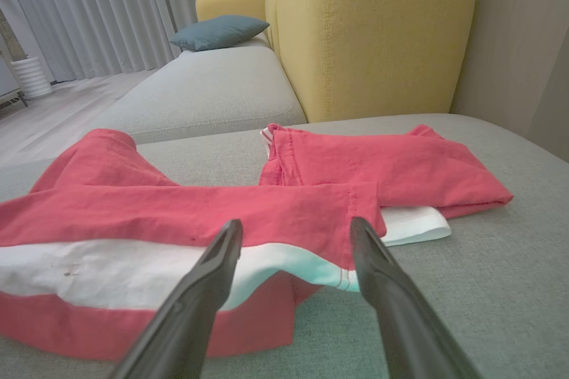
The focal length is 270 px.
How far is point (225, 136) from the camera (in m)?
0.423
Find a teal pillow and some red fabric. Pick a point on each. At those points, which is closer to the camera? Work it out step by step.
Teal pillow: at (220, 32), depth ≈ 147.7 cm
Red fabric: at (425, 169), depth ≈ 24.1 cm
Comparison: 24.1 < 147.7
Answer: red fabric
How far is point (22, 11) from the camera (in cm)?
280.6
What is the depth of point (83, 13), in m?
2.942
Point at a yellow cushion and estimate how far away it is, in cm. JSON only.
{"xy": [370, 43], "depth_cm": 48.7}
